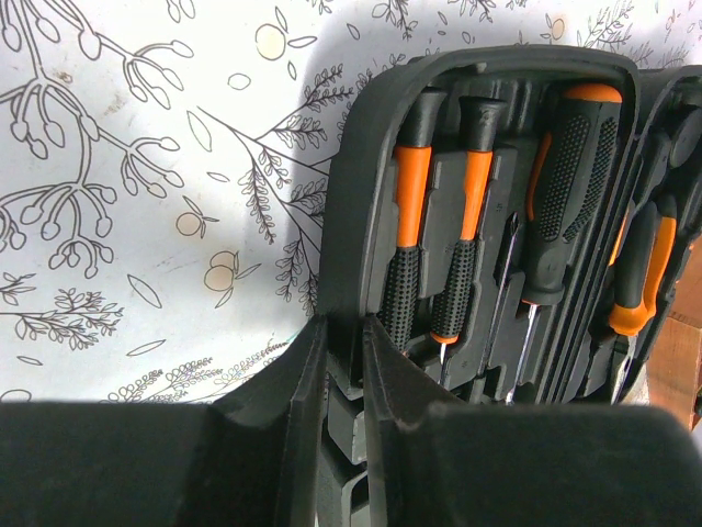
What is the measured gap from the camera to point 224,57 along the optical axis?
11.0 cm

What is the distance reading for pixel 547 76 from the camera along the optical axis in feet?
0.499

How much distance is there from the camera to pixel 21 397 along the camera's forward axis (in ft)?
0.367

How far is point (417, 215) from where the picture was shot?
0.445 ft

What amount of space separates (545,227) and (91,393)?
0.176m

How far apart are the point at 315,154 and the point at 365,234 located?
33 millimetres

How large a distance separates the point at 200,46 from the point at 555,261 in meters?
0.161

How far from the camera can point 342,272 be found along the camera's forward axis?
0.134m

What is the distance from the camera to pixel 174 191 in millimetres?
115

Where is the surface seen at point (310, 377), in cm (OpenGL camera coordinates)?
(-0.9, -2.3, -9.1)

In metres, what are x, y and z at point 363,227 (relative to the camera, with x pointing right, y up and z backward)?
(0.003, 0.012, -0.123)

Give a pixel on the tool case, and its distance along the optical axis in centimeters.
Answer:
(357, 187), 12.4 centimeters

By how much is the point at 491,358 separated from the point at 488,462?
0.178 m

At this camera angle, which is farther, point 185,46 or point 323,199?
point 323,199

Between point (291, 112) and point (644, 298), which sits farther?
point (644, 298)

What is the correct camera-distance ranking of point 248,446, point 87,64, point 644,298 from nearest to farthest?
point 248,446, point 87,64, point 644,298

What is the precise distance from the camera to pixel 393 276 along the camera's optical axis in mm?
143

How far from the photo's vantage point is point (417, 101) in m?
0.119
